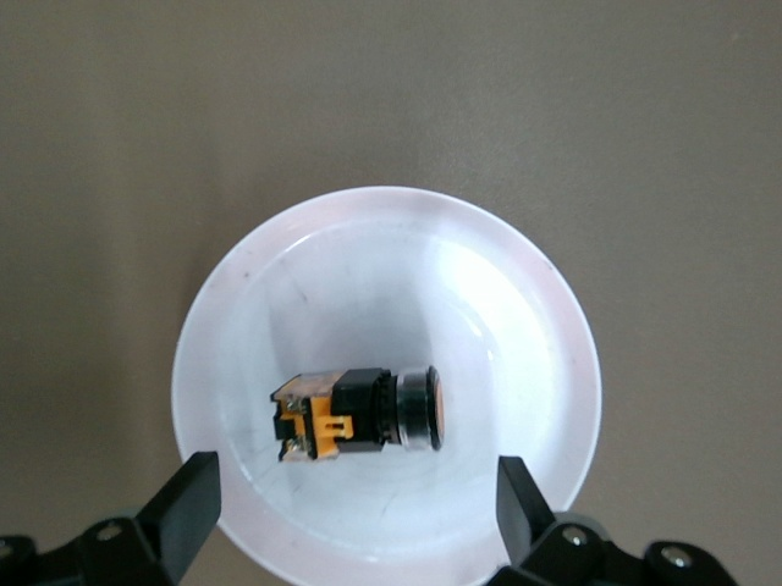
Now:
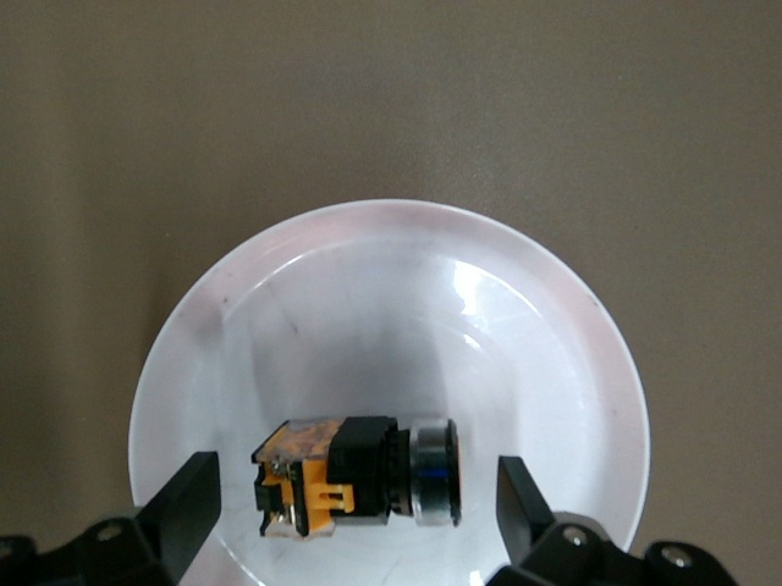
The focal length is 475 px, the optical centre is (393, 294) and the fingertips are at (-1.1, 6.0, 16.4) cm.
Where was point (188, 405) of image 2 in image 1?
[218, 364]
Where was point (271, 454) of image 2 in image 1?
[286, 394]
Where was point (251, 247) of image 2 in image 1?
[265, 229]
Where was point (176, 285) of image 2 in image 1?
[207, 262]
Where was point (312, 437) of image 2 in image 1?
[319, 383]
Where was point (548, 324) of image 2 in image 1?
[515, 288]
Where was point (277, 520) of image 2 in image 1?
[292, 449]
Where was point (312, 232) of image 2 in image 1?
[316, 216]
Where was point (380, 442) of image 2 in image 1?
[374, 384]
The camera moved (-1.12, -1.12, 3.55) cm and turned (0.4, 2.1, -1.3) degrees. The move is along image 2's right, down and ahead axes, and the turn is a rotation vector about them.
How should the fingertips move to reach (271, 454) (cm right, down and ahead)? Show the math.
In image 1: (286, 394)
Lens distortion: small
Corrected for the turn = (286, 394) rotated by (-0.4, -2.1, 1.3) degrees = (265, 396)
Disparity in y = 396 - 454 = -58 px
Pixels from centre = 396 - 294 = 102 px
Depth = (focal length · move down - pixels from centre · move ahead) / disparity = (475 · (-1.12) - 102 · 3.55) / (-58) = (-532 - 362.1) / (-58) = -894.1 / (-58) = 15.4 cm
Right of the camera = (x - centre x) · depth / focal length = (271 - 393) · 15.4 / 475 = -4.0 cm
Down from the camera = (y - centre y) · depth / focal length = (454 - 294) · 15.4 / 475 = 5.2 cm
Offset = (right, down, depth) - fingertips = (-4.0, 5.2, 15.4) - (-1.1, 6.0, 16.4) = (-2.9, -0.8, -1.0) cm
Between the fingers? maybe
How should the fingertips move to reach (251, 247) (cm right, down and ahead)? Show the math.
In image 1: (265, 229)
Lens distortion: small
Corrected for the turn = (265, 229) rotated by (-0.4, -2.1, 1.3) degrees = (248, 229)
Disparity in y = 229 - 247 = -18 px
Pixels from centre = 229 - 294 = -65 px
Depth = (focal length · move down - pixels from centre · move ahead) / disparity = (475 · (-1.12) - (-65) · 3.55) / (-18) = (-532 - (-230.75)) / (-18) = -301.25 / (-18) = 16.7 cm
Right of the camera = (x - centre x) · depth / focal length = (251 - 393) · 16.7 / 475 = -5.0 cm
Down from the camera = (y - centre y) · depth / focal length = (247 - 294) · 16.7 / 475 = -1.7 cm
Offset = (right, down, depth) - fingertips = (-5.0, -1.7, 16.7) - (-1.1, 6.0, 16.4) = (-3.9, -7.7, 0.3) cm
Between the fingers? no
